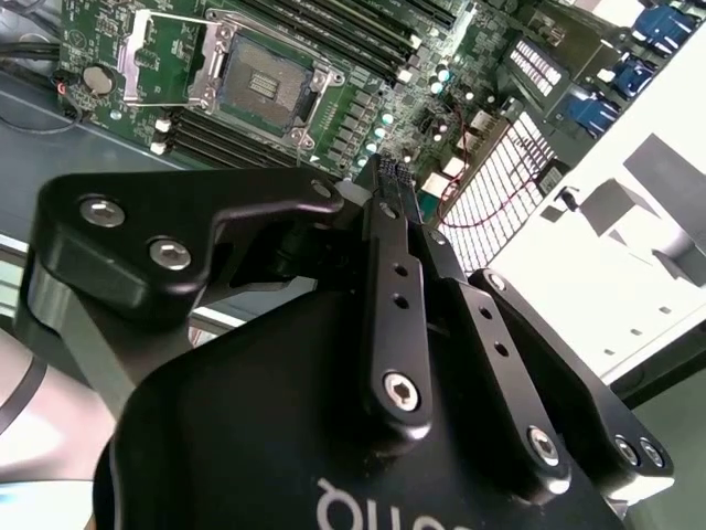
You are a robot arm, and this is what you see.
How far does the camera sit from the point at (310, 94)?
0.323m
Compared with the point at (175, 288), is the point at (413, 42) closer to the camera?
nope
Compute the norm of the vector from the point at (479, 313) to the point at (413, 42).
0.238m
What's nearer the camera in this picture, the point at (247, 80) or the point at (479, 313)?
the point at (479, 313)
In this picture, how far from the camera is the point at (180, 241)?
0.077m
Find the distance between the point at (154, 31) and the camera.
0.302m
